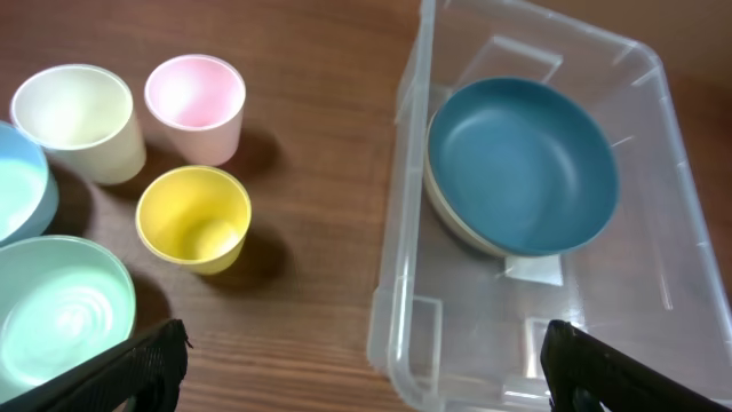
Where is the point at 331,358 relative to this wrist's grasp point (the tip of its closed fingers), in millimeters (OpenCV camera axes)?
(-31, 102, 235)

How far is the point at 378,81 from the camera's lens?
47.0cm

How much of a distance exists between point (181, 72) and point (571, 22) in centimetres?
38.5

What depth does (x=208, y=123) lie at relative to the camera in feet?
1.208

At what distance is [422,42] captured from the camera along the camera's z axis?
0.320 metres

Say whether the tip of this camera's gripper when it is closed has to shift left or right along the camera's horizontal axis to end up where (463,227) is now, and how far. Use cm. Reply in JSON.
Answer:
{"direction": "right", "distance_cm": 9.2}

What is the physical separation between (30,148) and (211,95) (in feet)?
0.481

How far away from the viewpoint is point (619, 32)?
585 millimetres

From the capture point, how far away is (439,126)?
0.389 m

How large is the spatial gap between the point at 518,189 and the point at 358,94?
220 mm

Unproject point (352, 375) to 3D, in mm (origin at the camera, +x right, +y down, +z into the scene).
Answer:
(-13, 150, 329)

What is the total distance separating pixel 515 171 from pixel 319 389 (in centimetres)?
31.2

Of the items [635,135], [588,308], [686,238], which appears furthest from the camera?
[588,308]

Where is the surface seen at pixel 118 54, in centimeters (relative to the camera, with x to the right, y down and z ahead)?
(-26.8, -16.5, 39.6)

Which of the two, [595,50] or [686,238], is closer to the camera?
[686,238]

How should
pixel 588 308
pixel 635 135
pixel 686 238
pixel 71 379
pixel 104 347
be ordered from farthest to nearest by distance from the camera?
pixel 588 308 > pixel 635 135 > pixel 686 238 > pixel 104 347 > pixel 71 379

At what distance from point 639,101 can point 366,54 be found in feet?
1.031

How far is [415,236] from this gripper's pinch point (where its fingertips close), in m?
0.159

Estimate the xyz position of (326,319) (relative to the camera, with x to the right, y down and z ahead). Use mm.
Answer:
(-37, 104, 342)

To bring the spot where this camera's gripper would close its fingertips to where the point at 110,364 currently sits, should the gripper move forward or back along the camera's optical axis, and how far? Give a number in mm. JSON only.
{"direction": "back", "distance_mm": 26}

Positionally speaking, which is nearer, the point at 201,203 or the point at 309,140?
the point at 201,203

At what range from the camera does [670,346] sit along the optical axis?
319mm

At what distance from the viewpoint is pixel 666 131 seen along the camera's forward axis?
0.352 meters

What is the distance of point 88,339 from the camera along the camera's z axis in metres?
0.285

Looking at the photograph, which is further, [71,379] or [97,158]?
[97,158]

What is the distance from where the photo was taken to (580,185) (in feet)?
1.319
